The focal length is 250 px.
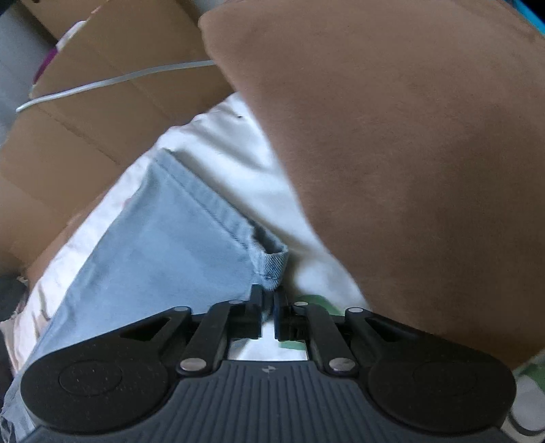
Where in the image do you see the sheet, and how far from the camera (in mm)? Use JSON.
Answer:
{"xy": [231, 159], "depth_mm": 208}

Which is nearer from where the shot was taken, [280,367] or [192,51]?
[280,367]

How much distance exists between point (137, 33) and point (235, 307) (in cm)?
32.6

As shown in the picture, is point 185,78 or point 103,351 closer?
point 103,351

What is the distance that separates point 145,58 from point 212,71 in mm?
93

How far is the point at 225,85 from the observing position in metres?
0.30

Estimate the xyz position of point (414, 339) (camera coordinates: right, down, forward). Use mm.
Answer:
(43, 32, 62)

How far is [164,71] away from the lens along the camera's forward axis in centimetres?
26.1

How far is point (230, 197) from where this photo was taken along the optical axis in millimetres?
190

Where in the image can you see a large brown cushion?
(391,153)

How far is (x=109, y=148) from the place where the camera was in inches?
13.28

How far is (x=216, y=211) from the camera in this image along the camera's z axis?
0.18m

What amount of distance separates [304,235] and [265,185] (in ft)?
0.17

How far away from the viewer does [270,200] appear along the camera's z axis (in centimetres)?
17.9

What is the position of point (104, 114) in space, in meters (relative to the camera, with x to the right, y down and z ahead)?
(-0.246, -0.172, 0.286)

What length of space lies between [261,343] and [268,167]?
12.6cm

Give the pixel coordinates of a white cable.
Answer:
[119,79]

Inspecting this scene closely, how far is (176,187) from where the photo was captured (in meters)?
0.20

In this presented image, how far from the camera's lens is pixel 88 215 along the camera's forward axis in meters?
0.31

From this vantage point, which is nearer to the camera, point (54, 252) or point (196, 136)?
point (196, 136)
